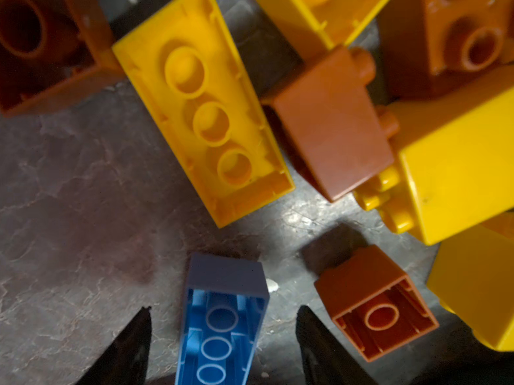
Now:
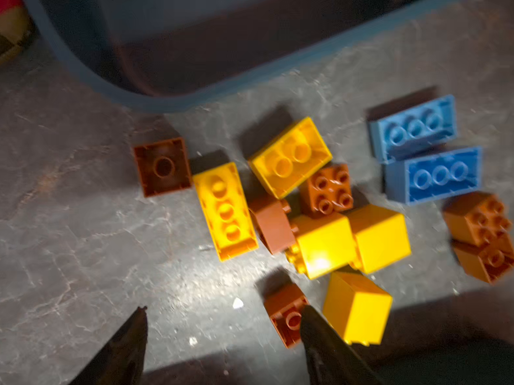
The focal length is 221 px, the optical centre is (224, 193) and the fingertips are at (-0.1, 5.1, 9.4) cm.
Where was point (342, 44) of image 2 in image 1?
out of view
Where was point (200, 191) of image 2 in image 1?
[146, 85]
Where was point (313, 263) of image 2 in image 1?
[438, 207]
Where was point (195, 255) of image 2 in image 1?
[180, 220]
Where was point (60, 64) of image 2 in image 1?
out of view
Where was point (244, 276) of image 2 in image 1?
[273, 242]
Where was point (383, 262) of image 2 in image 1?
out of view
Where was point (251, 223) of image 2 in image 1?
[273, 137]
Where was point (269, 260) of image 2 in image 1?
[319, 210]
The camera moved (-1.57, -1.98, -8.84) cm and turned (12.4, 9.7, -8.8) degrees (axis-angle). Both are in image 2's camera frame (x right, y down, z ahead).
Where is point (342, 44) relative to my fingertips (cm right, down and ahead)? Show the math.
Same point in image 1: out of view, so can't triangulate
Depth ≈ 10.1 cm
Right of the camera ≈ 5.4 cm
Down from the camera ≈ -6.4 cm
From the fingertips = (right, down, depth) - fingertips = (5.4, -6.4, 10.1) - (-0.1, 5.1, 9.4) = (5.5, -11.5, 0.7) cm
Would closing now pinch that exact spot? no
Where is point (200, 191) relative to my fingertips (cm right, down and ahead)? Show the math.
Same point in image 1: (146, 85)
Lens distortion: small
Corrected for the turn = (146, 85) rotated by (-12.4, -9.7, 8.8) degrees = (124, 121)
Parallax in x = 124 - 200 = -76 px
Pixels from centre = 124 - 224 = -100 px
Depth = (focal length × move right - pixels from centre × move ahead) / parallax = (221 × (-1.57) - (-100) × (-8.84)) / (-76) = (-346.97 - 884) / (-76) = -1230.97 / (-76) = 16.2 cm
Right of the camera = (x - centre x) × depth / focal length = (200 - 224) × 16.2 / 221 = -1.8 cm
Down from the camera = (y - centre y) × depth / focal length = (191 - 193) × 16.2 / 221 = -0.1 cm
From the fingertips = (right, down, depth) - fingertips = (-1.8, -0.1, 16.2) - (-0.1, 5.1, 9.4) = (-1.7, -5.2, 6.8) cm
Would closing now pinch that exact spot? no
